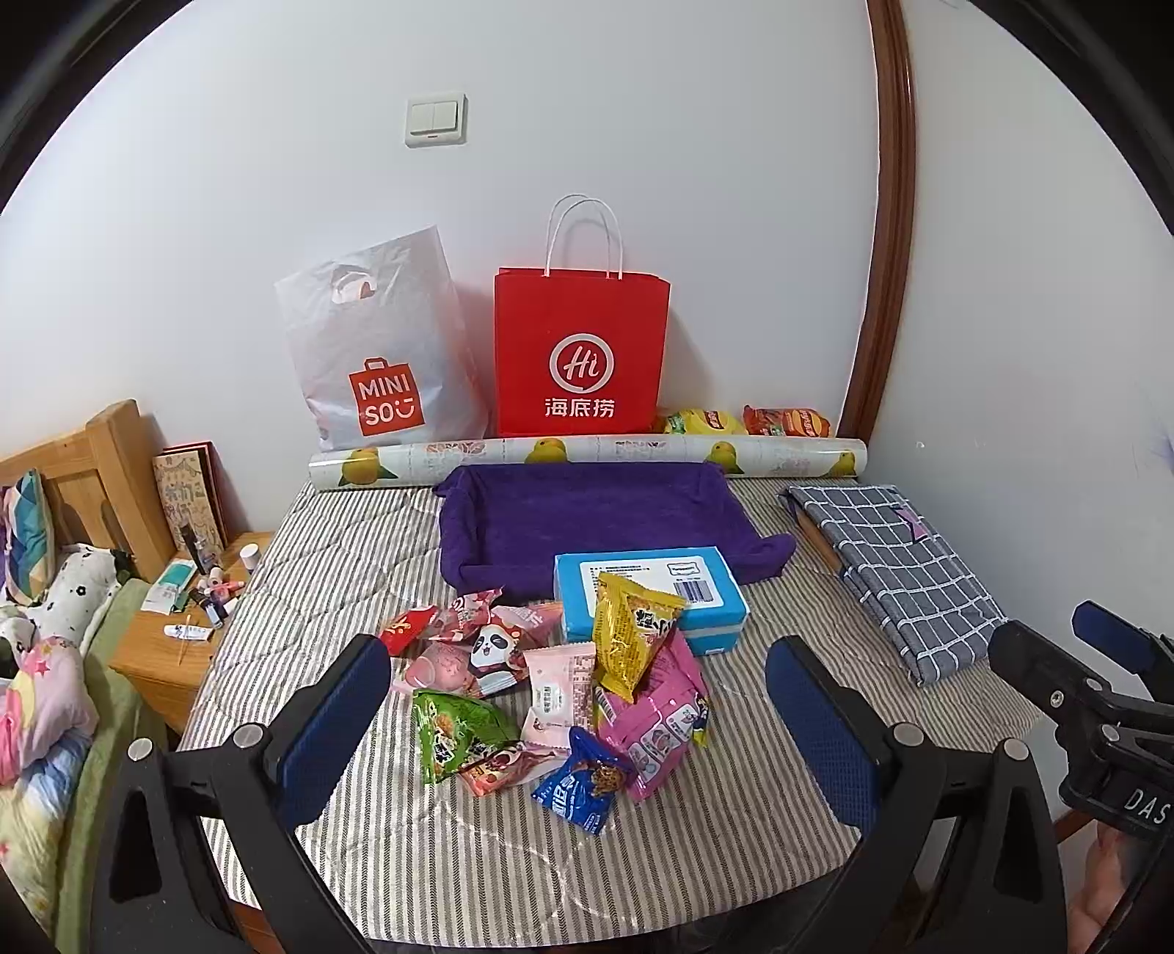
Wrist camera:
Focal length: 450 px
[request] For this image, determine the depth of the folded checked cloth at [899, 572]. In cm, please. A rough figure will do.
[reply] 44 cm.
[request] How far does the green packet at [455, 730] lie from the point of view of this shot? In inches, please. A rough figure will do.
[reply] 10 in.
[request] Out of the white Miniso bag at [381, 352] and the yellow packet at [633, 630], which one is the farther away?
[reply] The farther one is the white Miniso bag.
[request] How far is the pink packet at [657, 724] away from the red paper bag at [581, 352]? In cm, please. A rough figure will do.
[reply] It comes to 45 cm.
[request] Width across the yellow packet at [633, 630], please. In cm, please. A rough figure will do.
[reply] Somewhere near 5 cm.
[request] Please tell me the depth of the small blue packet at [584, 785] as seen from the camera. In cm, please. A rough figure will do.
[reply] About 26 cm.
